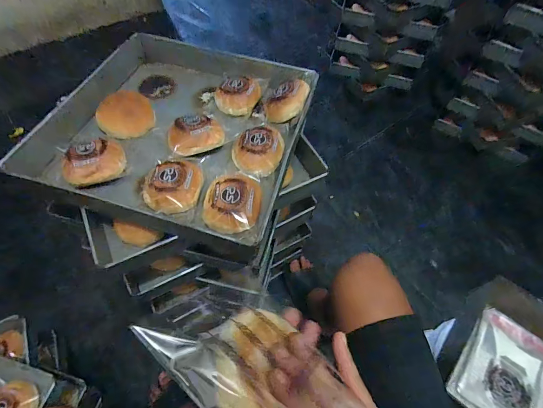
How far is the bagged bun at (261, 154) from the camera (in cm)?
54.6
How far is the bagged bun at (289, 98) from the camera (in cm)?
60.3
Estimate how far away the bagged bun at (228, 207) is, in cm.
48.1
